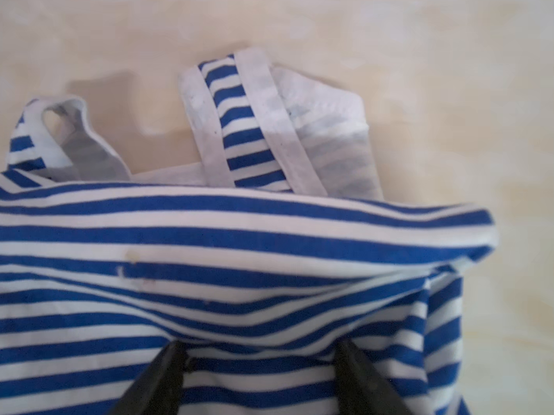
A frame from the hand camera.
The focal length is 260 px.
The side offset from the fingertips to the cloth at pixel (61,255) works out to 6 cm to the left.
The gripper, to aim squarely at the cloth at pixel (61,255), must move in the image up.
